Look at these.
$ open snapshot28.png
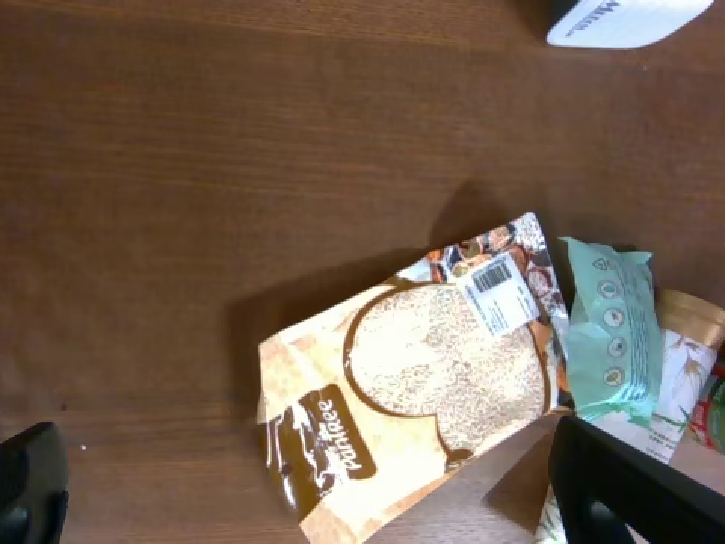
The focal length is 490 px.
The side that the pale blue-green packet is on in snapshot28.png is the right.
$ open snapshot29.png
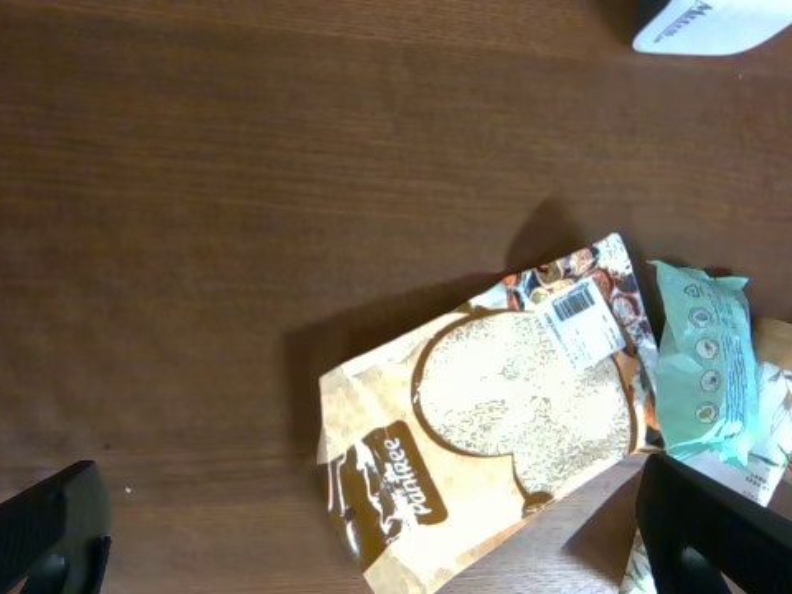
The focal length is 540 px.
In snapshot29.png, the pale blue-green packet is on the right.
